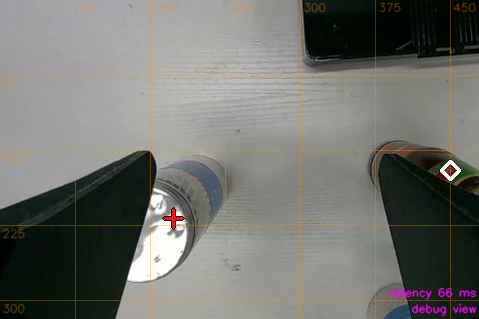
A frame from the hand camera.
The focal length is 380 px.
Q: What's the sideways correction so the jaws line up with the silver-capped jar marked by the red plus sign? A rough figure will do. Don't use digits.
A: Left six centimetres
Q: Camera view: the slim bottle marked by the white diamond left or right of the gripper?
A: Right
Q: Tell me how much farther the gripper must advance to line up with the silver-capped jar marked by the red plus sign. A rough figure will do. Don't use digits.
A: One centimetre
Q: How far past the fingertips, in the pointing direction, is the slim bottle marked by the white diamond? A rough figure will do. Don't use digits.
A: Three centimetres
